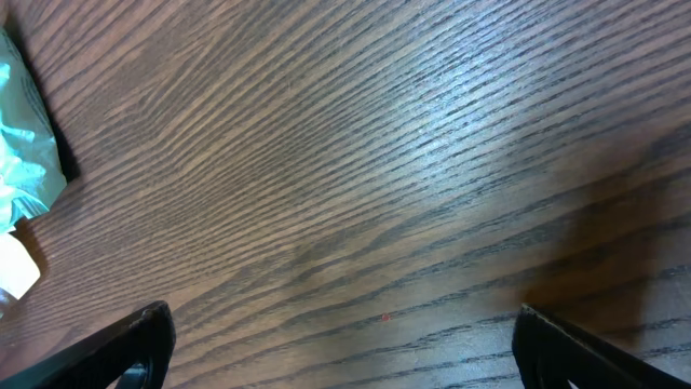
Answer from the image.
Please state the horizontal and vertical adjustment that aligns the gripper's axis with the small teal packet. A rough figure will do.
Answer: Left by 6 inches, then up by 0 inches.
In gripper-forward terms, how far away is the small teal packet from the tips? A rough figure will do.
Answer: Roughly 4 inches.
